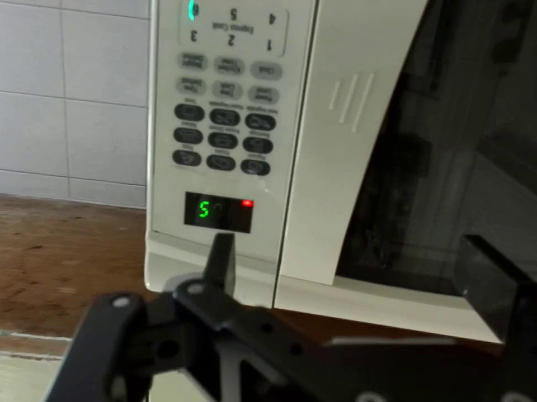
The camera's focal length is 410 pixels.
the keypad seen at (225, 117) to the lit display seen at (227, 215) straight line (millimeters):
49
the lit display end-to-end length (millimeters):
34
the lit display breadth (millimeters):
17
